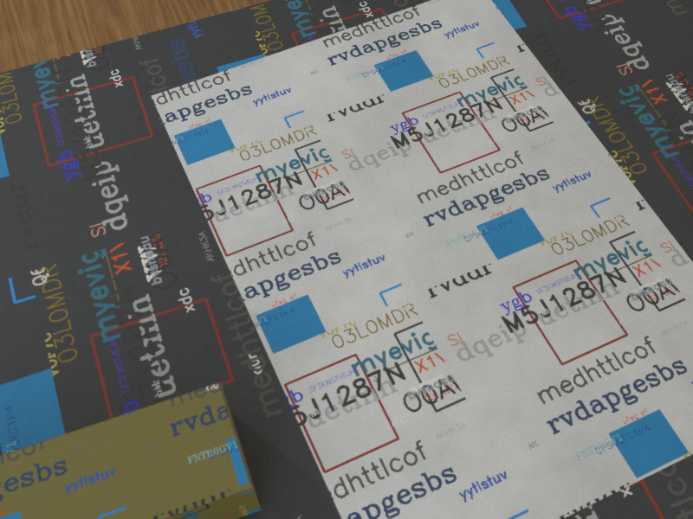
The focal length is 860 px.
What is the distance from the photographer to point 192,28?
1.671ft

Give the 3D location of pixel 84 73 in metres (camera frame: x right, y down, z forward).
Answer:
(-0.150, -0.107, 0.492)

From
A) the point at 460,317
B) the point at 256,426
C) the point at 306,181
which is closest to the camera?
the point at 256,426

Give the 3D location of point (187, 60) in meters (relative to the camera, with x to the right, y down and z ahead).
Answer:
(-0.092, -0.115, 0.497)

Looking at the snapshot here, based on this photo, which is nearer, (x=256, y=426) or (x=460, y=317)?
(x=256, y=426)

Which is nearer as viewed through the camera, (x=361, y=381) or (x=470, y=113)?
(x=361, y=381)

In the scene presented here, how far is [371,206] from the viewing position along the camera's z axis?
1.458 feet

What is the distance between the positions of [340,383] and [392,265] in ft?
0.223

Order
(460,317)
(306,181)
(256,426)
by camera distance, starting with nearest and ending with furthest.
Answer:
(256,426) → (460,317) → (306,181)

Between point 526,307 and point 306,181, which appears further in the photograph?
point 306,181

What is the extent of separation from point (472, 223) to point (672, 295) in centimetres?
10.3

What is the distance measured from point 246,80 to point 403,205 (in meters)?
0.121

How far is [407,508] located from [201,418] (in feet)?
0.316

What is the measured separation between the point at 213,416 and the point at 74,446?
0.056 meters

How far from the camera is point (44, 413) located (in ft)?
1.278

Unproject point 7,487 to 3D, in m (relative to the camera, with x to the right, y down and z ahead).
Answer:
(-0.133, 0.089, 0.336)

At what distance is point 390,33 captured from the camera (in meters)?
0.506

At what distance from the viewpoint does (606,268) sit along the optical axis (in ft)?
1.394

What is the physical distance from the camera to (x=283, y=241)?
434 millimetres

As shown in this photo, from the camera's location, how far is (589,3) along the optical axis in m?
0.517

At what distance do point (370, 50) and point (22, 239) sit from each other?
219 millimetres

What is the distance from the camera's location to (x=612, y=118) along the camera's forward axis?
0.472 metres

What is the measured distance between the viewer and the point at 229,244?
0.434 metres
